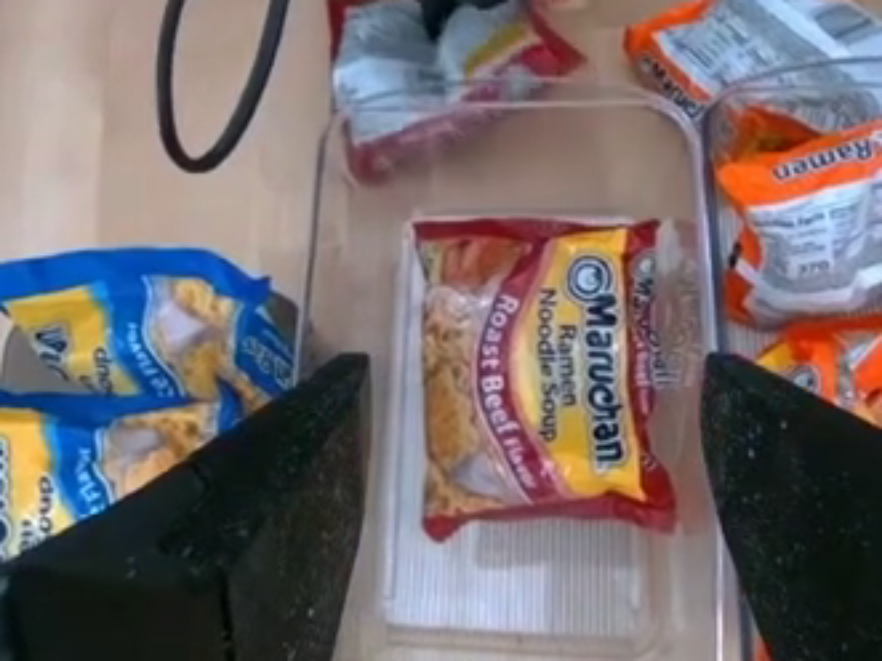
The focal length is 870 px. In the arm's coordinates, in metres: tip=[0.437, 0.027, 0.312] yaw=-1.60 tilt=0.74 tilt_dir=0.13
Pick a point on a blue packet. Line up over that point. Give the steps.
Blue packet: at (145, 321)
Where the gripper would land: (571, 520)
Offset right in the picture ≈ -0.163 m
Offset up in the picture ≈ 0.072 m
Picture right, in the arm's axes = (cos(yaw), sin(yaw)) = (cos(-1.60), sin(-1.60)) = (-0.029, -1.000)
Picture up, in the arm's axes = (-sin(yaw), cos(yaw)) = (1.000, -0.029)
Move = offset right × picture right + offset up × picture up = -0.163 × (-0.029, -1.000) + 0.072 × (1.000, -0.029) = (0.077, 0.161) m
Target = tip + move = (0.437, 0.027) + (0.077, 0.161) = (0.514, 0.188) m
Length of the move = √(0.077² + 0.161²) = 0.178 m
Already lined up (within 0.02 m)? 0.178 ≥ 0.02, so no
